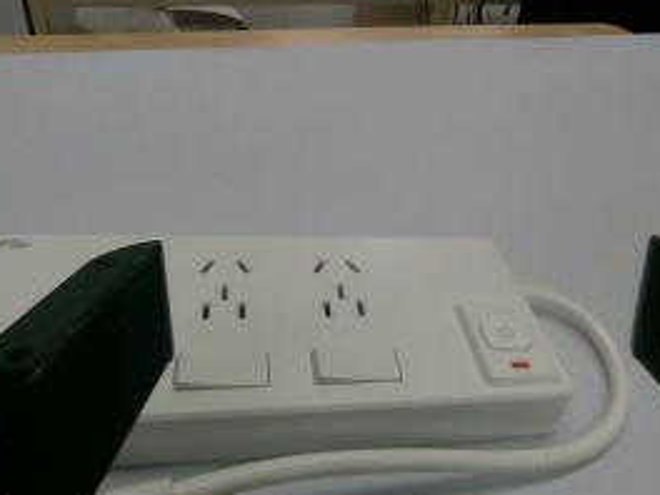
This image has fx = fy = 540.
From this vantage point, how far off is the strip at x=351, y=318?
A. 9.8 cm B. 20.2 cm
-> B
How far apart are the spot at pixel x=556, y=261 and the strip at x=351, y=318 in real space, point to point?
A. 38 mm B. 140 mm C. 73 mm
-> B
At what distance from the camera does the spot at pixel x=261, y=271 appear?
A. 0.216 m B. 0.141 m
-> A
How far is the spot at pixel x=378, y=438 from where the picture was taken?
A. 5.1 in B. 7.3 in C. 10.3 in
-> B
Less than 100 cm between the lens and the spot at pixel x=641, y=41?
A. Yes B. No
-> A
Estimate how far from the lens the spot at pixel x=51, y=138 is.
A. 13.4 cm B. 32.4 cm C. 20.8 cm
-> B
